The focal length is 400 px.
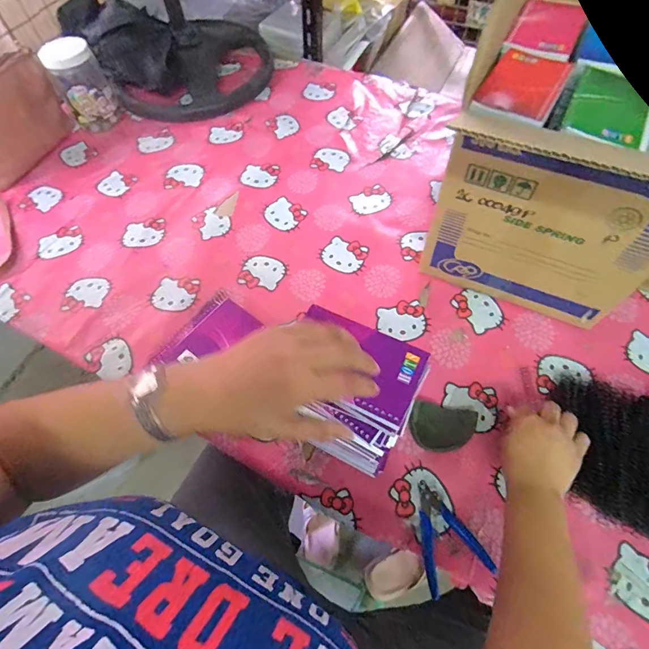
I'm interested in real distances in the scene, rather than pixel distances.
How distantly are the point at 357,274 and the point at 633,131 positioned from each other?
40.5cm

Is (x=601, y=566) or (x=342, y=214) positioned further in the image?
(x=342, y=214)

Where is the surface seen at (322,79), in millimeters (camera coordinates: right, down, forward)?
(-5, -596, 963)

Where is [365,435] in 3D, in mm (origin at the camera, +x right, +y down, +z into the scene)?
(40, 109, 391)

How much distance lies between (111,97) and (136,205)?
0.300 meters

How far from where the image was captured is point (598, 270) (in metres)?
0.510

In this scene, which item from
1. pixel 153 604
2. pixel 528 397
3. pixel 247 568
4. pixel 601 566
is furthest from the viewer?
pixel 528 397

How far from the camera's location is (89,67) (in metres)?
0.834

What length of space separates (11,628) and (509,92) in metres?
0.607

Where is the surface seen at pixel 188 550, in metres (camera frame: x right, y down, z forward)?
(-0.093, 0.155, 0.271)

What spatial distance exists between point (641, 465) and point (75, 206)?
3.368 feet

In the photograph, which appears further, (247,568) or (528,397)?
(528,397)

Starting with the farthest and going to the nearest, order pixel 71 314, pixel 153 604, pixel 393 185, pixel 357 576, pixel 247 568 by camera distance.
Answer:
pixel 357 576 → pixel 393 185 → pixel 71 314 → pixel 247 568 → pixel 153 604

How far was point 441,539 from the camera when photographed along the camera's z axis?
493 mm

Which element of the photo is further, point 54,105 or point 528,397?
point 54,105

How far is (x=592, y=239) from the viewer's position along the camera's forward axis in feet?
1.590

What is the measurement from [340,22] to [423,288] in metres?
0.949

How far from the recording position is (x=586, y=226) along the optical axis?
47.8 centimetres

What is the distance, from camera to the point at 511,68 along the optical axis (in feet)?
1.559

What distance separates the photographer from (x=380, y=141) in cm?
85.0

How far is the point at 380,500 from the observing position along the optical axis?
52.3 centimetres

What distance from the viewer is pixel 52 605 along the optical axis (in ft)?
0.661

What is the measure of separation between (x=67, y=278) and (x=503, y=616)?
2.624ft
